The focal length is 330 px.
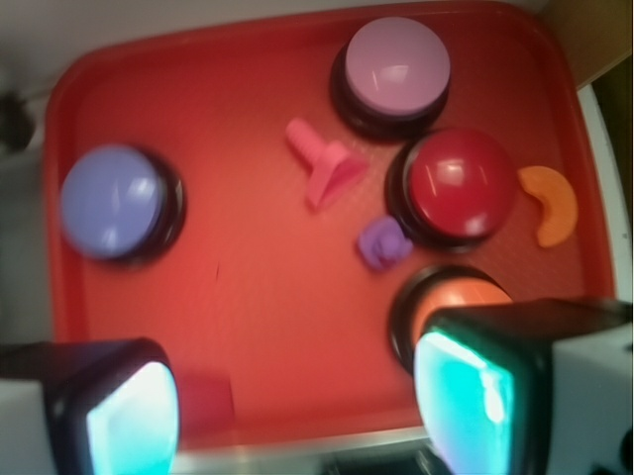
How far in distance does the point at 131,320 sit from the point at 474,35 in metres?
0.34

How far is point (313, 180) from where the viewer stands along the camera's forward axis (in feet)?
0.70

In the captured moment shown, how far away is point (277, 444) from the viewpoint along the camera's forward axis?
0.22 metres

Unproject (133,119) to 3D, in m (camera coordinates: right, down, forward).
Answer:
(-0.129, -0.095, 0.245)

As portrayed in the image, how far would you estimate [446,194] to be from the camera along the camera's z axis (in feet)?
0.68

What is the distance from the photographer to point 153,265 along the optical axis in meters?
0.23

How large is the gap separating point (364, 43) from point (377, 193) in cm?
10.1

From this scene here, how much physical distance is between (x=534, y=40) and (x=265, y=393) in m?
0.34

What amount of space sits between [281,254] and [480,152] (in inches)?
5.88

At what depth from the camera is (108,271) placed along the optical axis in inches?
9.22

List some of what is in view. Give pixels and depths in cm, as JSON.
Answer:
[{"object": "pink button", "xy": [396, 67], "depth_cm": 20.9}, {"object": "bolt", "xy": [322, 166], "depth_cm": 20.1}]

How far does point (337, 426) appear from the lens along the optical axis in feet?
0.71

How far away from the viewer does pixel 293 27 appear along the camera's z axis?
0.785ft

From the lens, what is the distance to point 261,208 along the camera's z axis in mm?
237

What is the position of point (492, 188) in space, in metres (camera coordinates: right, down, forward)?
(0.124, -0.035, 0.205)
